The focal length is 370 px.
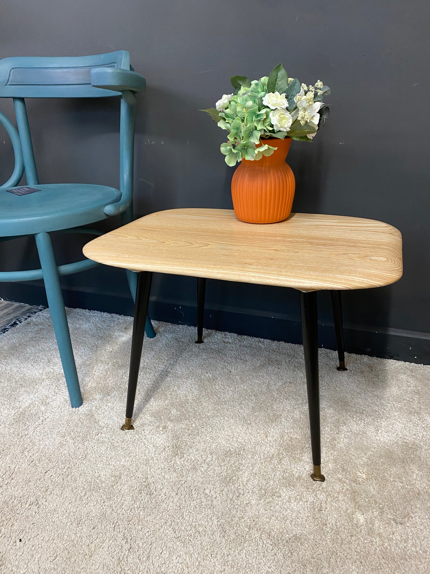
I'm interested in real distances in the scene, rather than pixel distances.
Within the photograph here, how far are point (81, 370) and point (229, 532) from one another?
66 centimetres

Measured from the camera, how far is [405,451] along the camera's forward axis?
2.73 ft

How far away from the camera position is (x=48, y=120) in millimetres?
1302

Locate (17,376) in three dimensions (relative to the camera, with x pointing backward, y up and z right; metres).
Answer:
(-1.11, -0.27, -0.60)

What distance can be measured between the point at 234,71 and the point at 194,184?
1.14ft

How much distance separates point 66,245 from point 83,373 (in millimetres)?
593

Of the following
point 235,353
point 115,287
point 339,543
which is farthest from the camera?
point 115,287

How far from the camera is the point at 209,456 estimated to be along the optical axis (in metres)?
0.83

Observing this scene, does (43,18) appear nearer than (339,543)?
No

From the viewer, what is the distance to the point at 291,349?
1231mm

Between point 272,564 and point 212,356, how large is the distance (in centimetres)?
63

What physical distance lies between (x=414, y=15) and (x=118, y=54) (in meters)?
0.76

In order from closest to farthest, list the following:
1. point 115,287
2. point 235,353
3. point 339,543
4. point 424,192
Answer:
point 339,543
point 424,192
point 235,353
point 115,287

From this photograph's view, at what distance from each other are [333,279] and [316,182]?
0.60 m

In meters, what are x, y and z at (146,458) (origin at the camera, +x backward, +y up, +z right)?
(-0.83, -0.39, -0.15)

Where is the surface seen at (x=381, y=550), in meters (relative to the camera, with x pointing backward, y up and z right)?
(-0.65, -0.46, 0.29)

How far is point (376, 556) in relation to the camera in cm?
64

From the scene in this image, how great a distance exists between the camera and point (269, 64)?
1035 mm

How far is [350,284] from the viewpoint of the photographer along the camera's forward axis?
578 mm

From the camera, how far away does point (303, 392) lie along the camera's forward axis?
1025mm

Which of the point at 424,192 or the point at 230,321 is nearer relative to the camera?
the point at 424,192

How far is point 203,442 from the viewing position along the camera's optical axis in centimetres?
87
